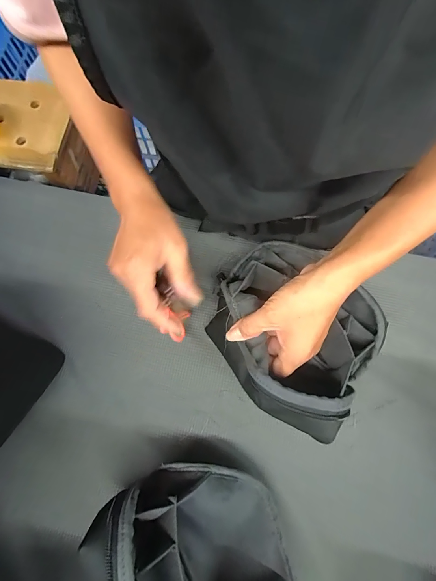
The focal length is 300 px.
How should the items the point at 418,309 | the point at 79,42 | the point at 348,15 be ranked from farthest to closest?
the point at 418,309, the point at 79,42, the point at 348,15

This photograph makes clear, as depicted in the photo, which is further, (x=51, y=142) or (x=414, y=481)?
(x=51, y=142)

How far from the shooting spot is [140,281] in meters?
0.252

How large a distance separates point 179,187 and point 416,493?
42.6 centimetres

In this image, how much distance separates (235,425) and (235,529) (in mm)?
94

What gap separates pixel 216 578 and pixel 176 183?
407 millimetres

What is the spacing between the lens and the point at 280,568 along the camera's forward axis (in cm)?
27.7

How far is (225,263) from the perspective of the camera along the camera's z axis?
1.272 ft

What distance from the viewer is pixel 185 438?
33.5 centimetres

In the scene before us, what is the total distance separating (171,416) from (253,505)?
12.1 centimetres

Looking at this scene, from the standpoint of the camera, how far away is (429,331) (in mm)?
362

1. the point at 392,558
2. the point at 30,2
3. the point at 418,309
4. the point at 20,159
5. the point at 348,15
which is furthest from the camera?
the point at 20,159

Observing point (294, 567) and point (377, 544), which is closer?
point (294, 567)

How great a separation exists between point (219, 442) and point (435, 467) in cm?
23.4

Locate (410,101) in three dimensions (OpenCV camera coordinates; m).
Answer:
(0.094, -0.093, 0.148)

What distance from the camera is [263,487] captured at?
30.4 cm

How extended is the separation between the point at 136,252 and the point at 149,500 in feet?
0.706

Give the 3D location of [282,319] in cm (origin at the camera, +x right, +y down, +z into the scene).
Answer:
(5.3, 2.4, 24.9)

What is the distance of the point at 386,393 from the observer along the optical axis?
0.345 m

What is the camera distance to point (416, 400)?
34.2cm

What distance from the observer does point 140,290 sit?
0.831ft

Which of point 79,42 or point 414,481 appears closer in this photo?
point 79,42

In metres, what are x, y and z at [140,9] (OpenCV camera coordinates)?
(-0.034, -0.124, 0.133)
